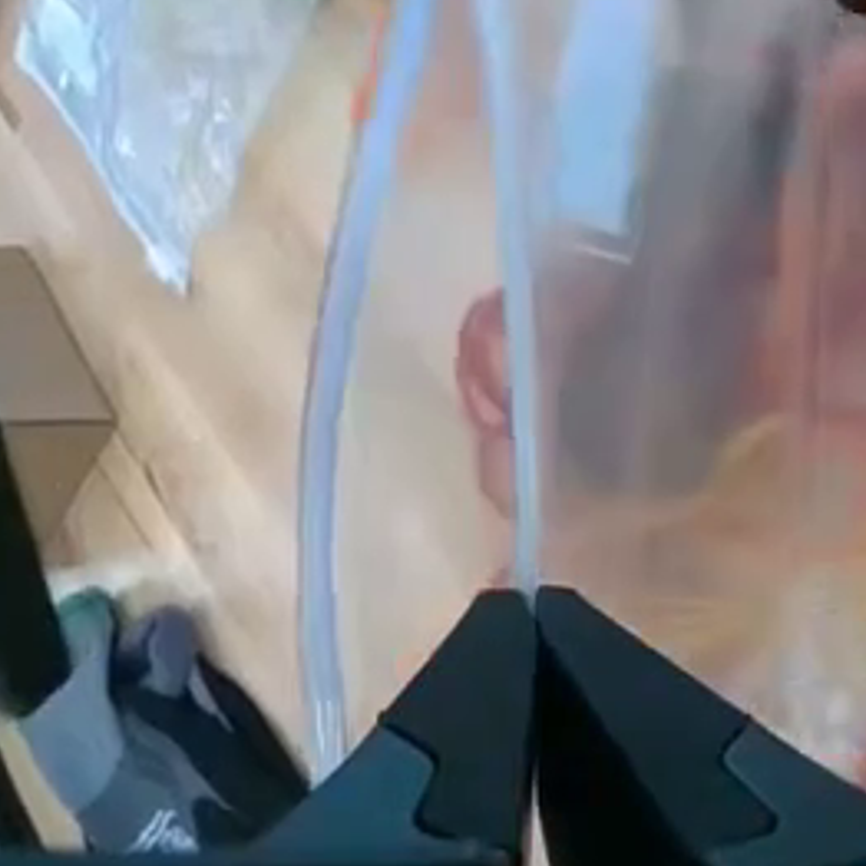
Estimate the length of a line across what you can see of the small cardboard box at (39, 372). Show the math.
Physical span ≈ 11.2 cm
Edges: (0, 251), (77, 490)
Span in the image = √((77 - 0)² + (490 - 251)²) = 251 px
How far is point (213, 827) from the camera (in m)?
0.388
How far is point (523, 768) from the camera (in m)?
0.068
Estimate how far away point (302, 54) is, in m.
0.361
